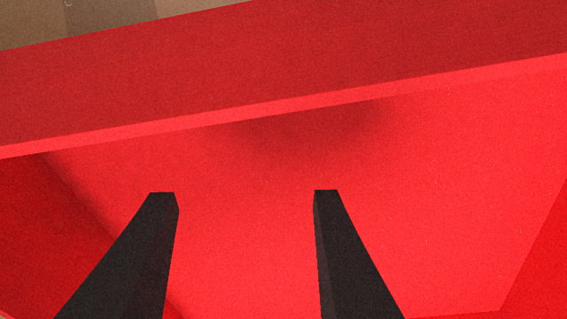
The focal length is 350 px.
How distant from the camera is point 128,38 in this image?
0.434 feet

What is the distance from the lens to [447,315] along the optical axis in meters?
0.32

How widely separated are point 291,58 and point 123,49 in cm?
6.6

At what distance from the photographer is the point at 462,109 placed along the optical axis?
0.17 meters

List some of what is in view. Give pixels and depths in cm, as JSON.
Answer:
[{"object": "bin", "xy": [249, 185], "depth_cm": 20.5}]

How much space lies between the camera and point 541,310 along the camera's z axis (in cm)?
24.9

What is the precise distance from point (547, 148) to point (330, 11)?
0.15 metres

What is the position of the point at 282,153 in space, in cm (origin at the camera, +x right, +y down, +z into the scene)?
(-0.1, -0.3, 18.8)

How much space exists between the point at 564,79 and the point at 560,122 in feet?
0.09

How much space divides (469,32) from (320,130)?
0.10 m

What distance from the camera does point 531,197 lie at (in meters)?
0.21

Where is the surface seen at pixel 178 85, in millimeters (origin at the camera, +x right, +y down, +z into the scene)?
(-29, -20, 97)

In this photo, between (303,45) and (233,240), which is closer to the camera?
(303,45)

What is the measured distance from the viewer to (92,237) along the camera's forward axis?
21.8cm

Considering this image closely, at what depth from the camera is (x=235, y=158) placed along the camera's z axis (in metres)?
0.19

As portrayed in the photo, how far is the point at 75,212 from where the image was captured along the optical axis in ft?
0.68

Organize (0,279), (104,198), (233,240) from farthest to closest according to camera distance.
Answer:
(233,240), (104,198), (0,279)

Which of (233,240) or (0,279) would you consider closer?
(0,279)
